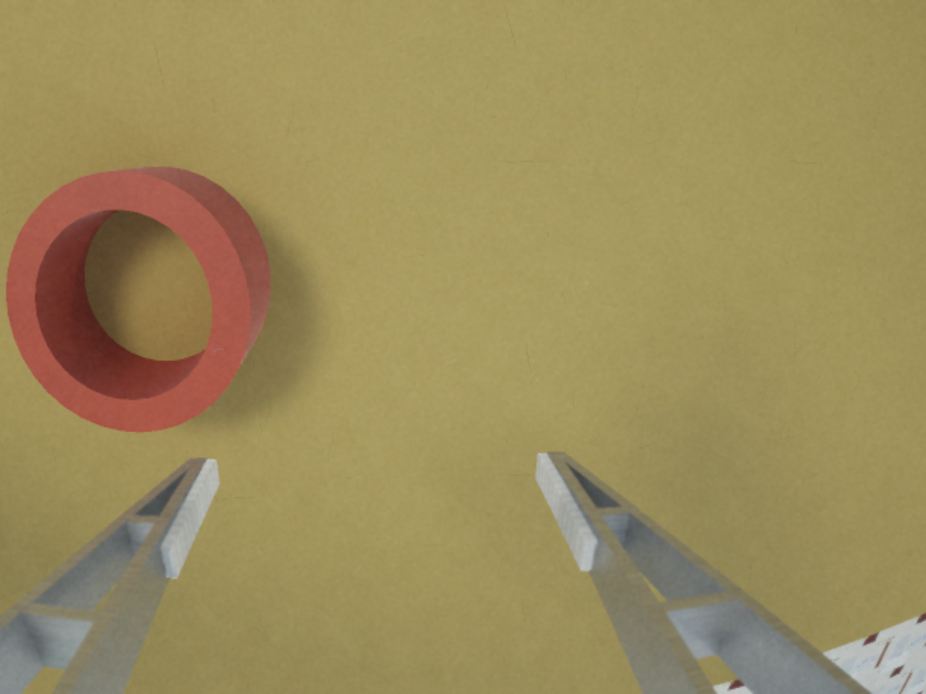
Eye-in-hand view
Q1. can u tell if the roll of tape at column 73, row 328 is left or right of gripper
A1. left

Q2. the move, not forward, that aims the claw at the point at column 156, row 635?
A2. left 13.3 cm; down 20.2 cm

Q3. Sideways move to line up with the point at column 740, row 223, please.
A3. right 17.6 cm

Q4. The roll of tape: how far in front of the fingers, along the direction the hand points?
A4. 13.2 cm

Q5. Based on the wrist camera, what up or down move of the end effector aligns it with the point at column 740, row 223?
A5. up 4.6 cm

Q6. Could you estimate how far the point at column 156, row 635 is from the camera?
A6. 34.3 cm

